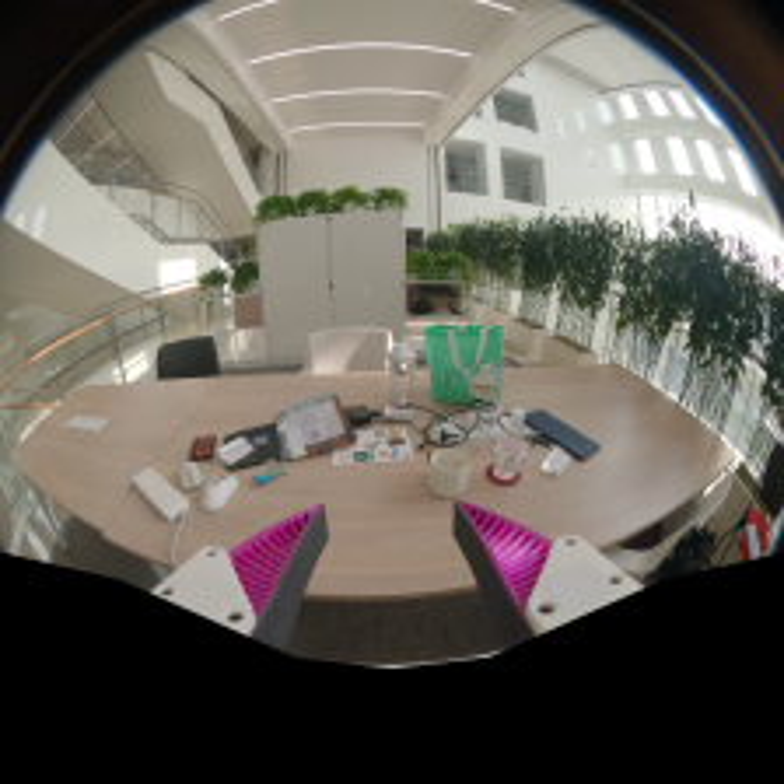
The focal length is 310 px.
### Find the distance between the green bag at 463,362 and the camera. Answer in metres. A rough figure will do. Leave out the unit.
0.95

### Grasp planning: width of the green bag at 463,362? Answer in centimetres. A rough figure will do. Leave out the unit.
24

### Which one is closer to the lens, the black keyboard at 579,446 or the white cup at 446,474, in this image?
white cup

